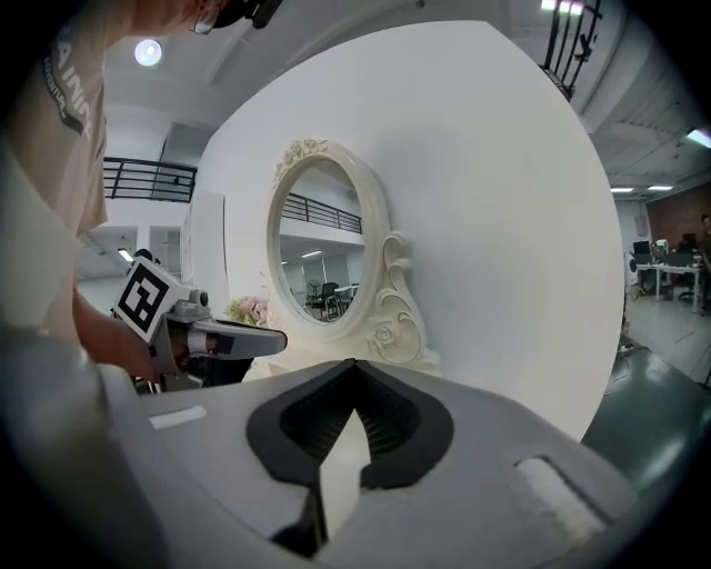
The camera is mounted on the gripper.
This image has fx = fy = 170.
Point (500, 363) and point (258, 149): how much farther off is the second one? Roughly is fine. Spell it out.

four hundred sixty-four millimetres

Estimate the camera's range to point (233, 267). Roughly is fine. Spell it out.

nine hundred ninety-eight millimetres

Find the distance between point (497, 389) and the camera. Roughly is fine. Spell it out.

three hundred two millimetres

